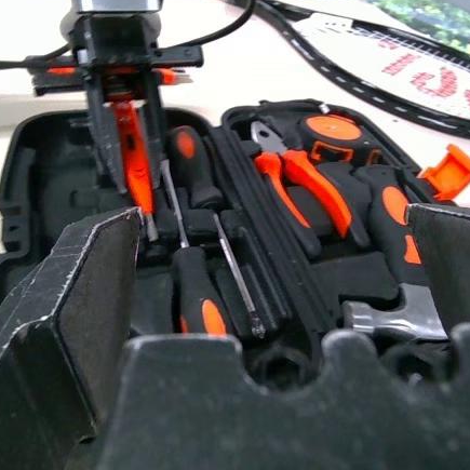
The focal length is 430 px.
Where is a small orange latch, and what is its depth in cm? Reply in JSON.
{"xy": [457, 170], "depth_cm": 32.4}
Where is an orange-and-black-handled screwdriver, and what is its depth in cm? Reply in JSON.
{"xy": [202, 308], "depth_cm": 21.1}
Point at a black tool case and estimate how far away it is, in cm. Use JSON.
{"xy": [82, 375], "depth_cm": 6.3}
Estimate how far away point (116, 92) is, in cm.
26.9
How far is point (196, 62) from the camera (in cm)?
29.3
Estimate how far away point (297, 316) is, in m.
0.220
